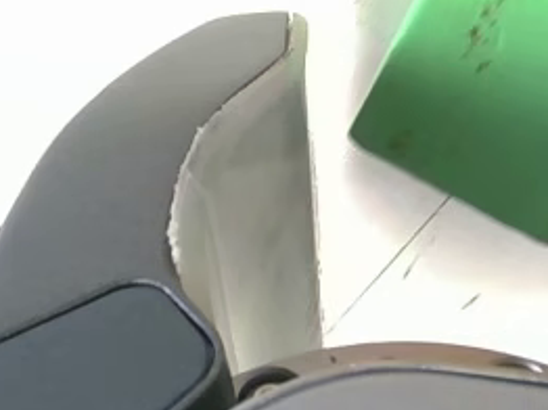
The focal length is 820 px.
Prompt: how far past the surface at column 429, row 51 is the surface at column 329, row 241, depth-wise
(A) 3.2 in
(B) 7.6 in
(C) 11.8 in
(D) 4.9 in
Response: A

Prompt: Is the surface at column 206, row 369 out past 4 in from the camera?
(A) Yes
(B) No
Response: B

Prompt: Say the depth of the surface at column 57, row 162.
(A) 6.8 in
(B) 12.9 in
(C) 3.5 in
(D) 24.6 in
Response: C

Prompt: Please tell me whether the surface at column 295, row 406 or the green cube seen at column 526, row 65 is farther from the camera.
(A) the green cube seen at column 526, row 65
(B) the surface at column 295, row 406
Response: A

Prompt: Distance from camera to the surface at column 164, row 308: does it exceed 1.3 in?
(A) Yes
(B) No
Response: A

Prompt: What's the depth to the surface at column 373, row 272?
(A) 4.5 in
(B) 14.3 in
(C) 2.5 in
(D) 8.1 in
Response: D

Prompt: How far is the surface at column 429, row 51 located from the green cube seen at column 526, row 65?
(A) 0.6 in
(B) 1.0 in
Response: A

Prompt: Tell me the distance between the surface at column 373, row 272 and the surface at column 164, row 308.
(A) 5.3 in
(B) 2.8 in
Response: A

